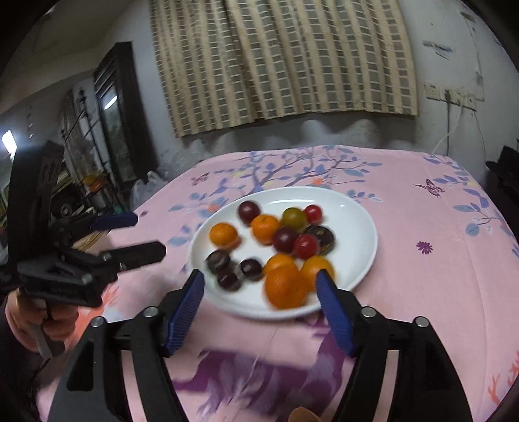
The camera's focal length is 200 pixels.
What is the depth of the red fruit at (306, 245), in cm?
22.9
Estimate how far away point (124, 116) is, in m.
1.09
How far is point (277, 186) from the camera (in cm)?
42.8
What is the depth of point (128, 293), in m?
0.26
